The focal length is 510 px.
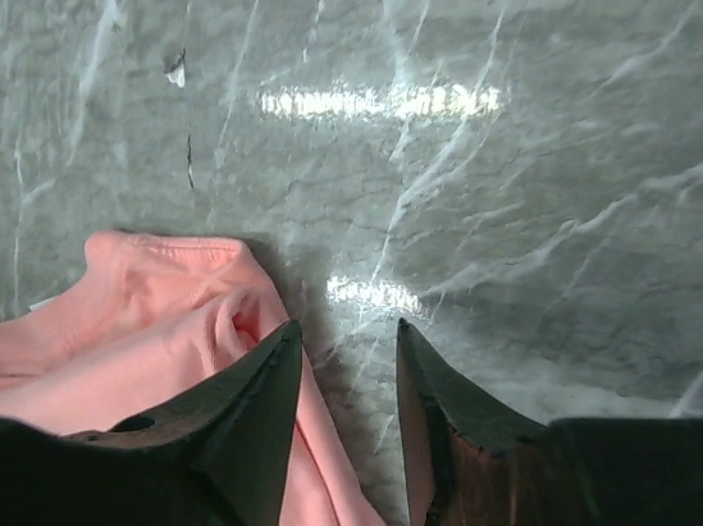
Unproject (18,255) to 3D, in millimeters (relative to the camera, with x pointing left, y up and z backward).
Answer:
(177, 4, -271)

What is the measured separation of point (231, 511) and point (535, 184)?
123mm

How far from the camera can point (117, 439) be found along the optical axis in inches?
2.53

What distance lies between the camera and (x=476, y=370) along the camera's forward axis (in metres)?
0.175

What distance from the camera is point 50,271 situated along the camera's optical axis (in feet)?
0.862

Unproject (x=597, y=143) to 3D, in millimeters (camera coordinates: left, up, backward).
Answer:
(-71, 34, -143)

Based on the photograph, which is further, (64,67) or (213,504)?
(64,67)

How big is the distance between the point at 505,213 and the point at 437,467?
0.352ft

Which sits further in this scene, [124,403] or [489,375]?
[124,403]

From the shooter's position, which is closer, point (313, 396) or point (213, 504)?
point (213, 504)

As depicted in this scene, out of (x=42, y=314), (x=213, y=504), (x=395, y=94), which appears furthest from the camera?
(x=42, y=314)

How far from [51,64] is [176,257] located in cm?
10.9

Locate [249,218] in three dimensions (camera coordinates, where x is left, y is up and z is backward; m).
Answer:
(0.040, 0.018, -0.201)

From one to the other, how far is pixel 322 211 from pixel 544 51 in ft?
0.294

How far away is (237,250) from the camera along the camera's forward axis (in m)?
0.193

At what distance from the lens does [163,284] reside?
0.693 feet

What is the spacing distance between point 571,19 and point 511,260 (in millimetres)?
71

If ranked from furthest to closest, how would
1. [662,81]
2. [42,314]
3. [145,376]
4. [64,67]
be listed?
[42,314] → [64,67] → [145,376] → [662,81]

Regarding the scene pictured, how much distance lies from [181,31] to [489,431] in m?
0.187

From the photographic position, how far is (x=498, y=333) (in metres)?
0.168

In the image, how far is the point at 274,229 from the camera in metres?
0.197

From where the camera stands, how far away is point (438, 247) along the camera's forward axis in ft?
0.560

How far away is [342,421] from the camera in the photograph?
0.205 m
